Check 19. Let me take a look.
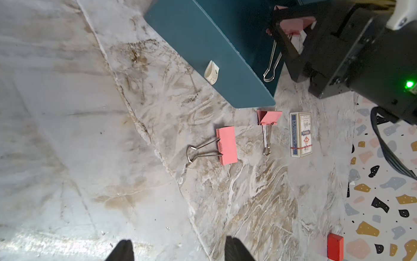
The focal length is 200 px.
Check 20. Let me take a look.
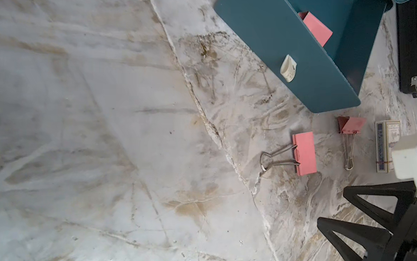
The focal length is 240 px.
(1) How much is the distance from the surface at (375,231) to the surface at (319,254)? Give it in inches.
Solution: About 5.2 in
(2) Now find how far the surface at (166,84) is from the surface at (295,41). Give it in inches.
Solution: About 5.2 in
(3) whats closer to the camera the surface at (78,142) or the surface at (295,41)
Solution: The surface at (78,142)
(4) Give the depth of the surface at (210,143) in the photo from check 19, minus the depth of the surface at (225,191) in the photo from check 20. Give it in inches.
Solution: 1.7 in
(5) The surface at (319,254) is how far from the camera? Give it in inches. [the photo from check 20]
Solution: About 12.1 in
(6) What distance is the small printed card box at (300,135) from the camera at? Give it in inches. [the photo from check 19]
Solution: About 17.3 in
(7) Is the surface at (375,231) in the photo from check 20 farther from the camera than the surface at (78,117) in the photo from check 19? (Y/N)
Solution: Y
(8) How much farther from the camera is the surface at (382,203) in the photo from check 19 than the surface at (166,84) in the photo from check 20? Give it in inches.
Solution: 18.9 in
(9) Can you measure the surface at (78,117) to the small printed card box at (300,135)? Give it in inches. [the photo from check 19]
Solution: About 16.0 in
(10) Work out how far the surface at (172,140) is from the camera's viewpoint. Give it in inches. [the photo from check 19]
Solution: About 9.7 in
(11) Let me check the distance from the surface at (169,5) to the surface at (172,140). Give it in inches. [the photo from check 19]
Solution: About 5.3 in
